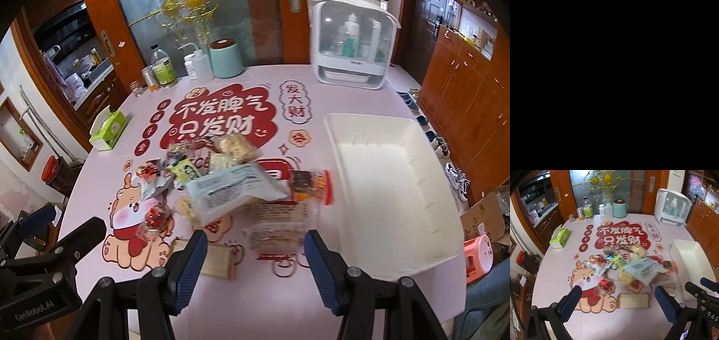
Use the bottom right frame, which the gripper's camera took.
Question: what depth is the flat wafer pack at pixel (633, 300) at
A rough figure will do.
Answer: I'd say 28 cm.

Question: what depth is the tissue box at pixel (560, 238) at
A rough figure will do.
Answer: I'd say 45 cm.

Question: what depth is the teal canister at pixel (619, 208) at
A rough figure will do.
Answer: I'd say 59 cm.

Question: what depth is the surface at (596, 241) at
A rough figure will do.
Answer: I'd say 49 cm.

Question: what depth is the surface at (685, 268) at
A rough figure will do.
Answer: I'd say 28 cm.

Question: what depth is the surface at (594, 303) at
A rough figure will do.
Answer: I'd say 29 cm.

